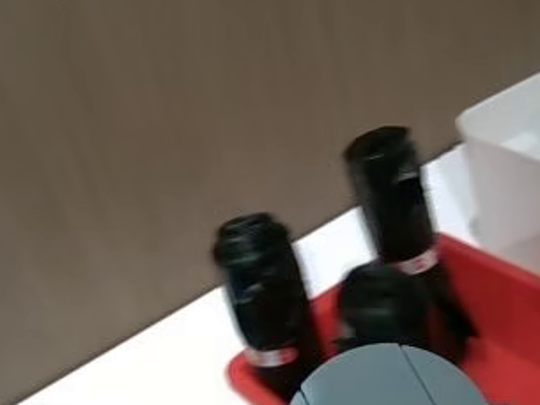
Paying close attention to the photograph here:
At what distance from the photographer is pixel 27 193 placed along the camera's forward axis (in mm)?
494

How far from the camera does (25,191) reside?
0.493 m

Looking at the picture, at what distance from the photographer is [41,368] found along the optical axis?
541 millimetres

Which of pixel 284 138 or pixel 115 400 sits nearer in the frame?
pixel 115 400

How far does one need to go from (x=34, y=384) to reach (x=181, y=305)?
0.408 ft

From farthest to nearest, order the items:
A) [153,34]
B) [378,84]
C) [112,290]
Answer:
[378,84], [112,290], [153,34]

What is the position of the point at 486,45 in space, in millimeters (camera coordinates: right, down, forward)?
(223, -163, 701)

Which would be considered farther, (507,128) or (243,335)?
(507,128)

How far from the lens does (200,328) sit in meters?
0.558

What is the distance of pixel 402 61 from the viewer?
644 millimetres

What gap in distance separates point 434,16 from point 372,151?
1.045 feet

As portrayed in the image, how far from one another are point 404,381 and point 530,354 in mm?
305

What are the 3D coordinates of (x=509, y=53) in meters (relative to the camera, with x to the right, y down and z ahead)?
(0.256, -0.160, 0.724)

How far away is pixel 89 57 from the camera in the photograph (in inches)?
19.19

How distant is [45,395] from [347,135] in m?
0.328

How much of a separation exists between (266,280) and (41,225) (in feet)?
0.735

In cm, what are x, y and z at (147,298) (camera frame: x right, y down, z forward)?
(-9.6, 7.7, 57.3)

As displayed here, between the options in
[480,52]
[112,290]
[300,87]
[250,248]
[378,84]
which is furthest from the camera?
[480,52]

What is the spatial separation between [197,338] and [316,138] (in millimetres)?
200

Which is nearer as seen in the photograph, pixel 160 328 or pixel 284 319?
pixel 284 319

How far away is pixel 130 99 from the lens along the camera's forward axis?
1.681 feet

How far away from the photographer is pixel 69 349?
54.8cm

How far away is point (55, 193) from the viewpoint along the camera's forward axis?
0.505 m
